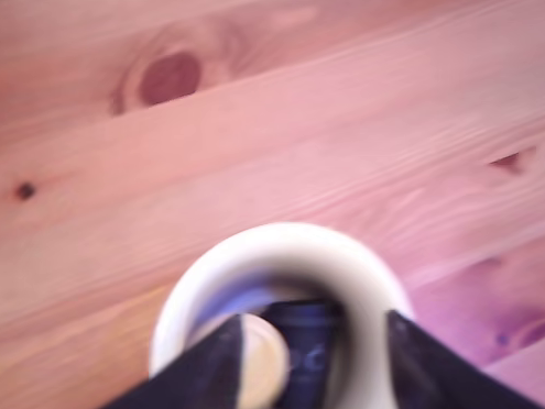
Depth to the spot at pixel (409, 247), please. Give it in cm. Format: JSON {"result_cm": 25.0}
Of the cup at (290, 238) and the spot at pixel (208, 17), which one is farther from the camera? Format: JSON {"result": "spot at pixel (208, 17)"}
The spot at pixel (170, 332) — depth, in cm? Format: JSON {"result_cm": 15.6}
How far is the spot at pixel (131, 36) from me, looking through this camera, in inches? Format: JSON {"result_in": 11.0}
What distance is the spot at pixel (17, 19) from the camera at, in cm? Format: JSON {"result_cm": 27.8}
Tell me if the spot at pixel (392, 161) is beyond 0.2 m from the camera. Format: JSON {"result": true}
